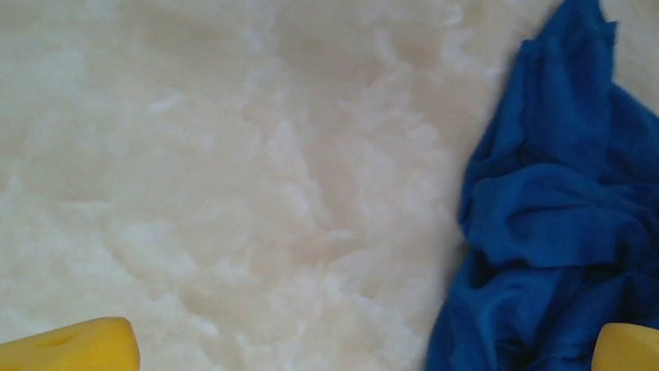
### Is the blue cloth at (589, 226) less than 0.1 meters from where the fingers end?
No.

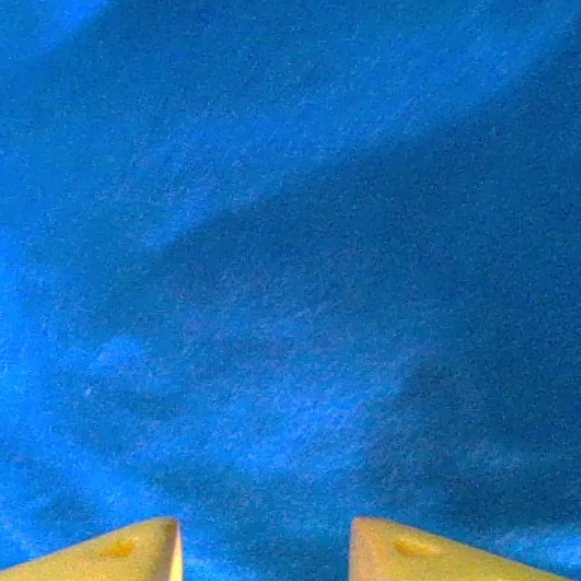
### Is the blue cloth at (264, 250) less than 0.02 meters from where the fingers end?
No.

